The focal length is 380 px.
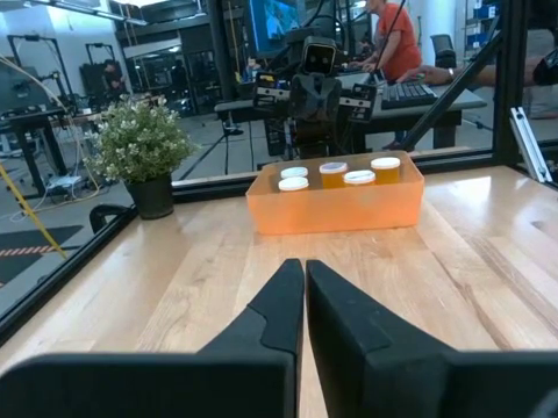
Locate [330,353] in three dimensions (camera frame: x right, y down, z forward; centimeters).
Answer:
(1.1, 3.0, 7.9)

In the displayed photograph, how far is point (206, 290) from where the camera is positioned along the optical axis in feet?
1.465

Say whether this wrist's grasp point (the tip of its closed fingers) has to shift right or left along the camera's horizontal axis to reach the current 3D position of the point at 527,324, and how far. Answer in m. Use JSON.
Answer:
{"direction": "right", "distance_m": 0.206}

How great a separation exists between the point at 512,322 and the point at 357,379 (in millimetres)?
336

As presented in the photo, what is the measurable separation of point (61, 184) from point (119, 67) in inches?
60.13

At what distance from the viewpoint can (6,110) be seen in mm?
3569

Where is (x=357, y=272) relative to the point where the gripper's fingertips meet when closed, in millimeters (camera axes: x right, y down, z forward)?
(84, 54, 331)

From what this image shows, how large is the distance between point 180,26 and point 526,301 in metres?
4.565

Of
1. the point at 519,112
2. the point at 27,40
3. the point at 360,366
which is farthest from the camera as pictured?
the point at 27,40

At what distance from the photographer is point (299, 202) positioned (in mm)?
534

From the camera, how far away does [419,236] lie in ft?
1.651

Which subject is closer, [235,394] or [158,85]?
[235,394]

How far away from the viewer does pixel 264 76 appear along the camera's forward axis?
55.6 cm

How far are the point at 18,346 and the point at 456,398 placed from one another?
48.0 cm

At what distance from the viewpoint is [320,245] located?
51.7 centimetres

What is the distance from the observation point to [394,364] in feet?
0.165

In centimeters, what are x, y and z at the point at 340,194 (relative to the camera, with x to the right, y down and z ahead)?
(8.4, -2.0, 52.1)

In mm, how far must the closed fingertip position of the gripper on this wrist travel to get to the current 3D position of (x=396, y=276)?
341

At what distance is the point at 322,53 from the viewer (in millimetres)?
562

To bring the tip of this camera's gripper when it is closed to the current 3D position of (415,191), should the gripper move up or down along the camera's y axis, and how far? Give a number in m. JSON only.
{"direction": "up", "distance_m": 0.044}

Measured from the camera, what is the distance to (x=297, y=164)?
68.8 cm

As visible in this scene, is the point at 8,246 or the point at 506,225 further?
the point at 8,246

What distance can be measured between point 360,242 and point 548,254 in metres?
0.209

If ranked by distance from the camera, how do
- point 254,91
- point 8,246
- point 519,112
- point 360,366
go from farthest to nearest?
1. point 8,246
2. point 519,112
3. point 254,91
4. point 360,366

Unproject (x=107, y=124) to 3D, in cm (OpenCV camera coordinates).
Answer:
(-28.7, -14.1, 62.1)

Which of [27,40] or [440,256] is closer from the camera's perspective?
[440,256]

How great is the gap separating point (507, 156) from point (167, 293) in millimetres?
648
